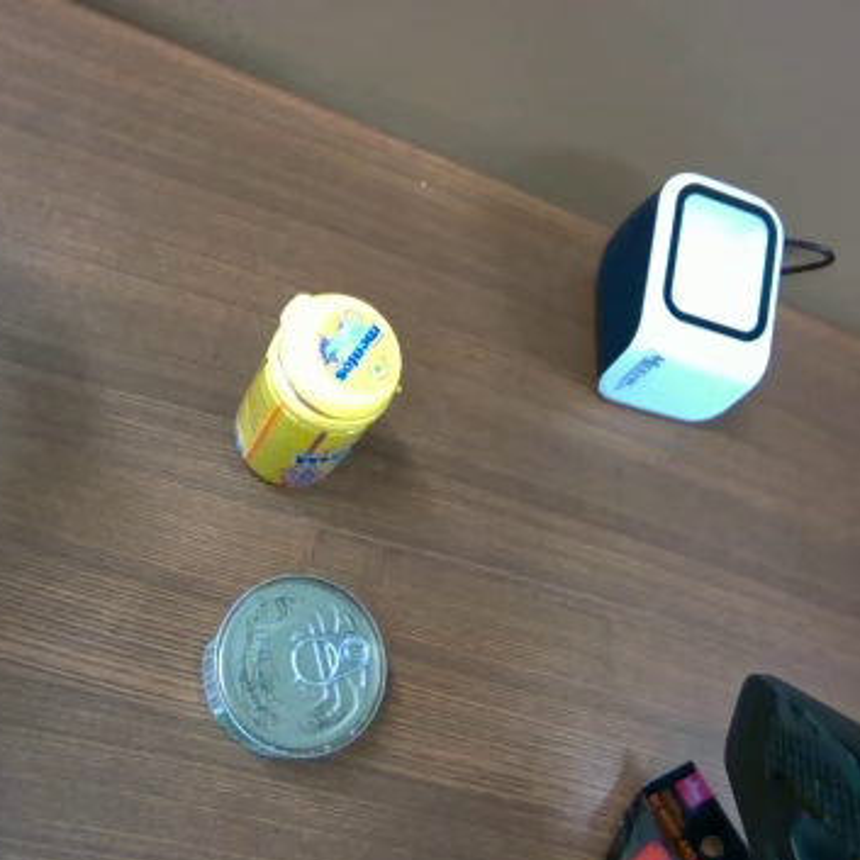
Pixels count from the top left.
To grasp the can at [325, 386], the gripper must open about 0.053 m.
From where the picture was taken, the can at [325, 386] is about 0.314 m away.
